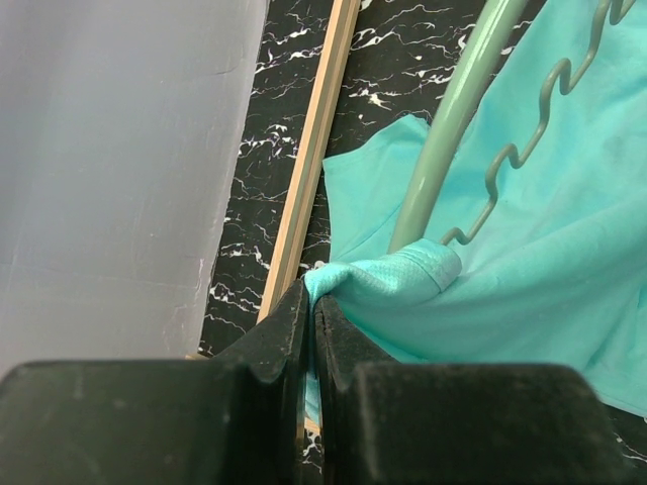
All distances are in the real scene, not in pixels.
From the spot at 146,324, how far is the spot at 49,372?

53.8 centimetres

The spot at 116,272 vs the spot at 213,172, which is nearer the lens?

The spot at 116,272

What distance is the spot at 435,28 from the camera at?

44.2 centimetres

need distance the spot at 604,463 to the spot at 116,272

52.9 centimetres

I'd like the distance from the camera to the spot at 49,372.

3.4 centimetres

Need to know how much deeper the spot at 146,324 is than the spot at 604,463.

49.4 centimetres

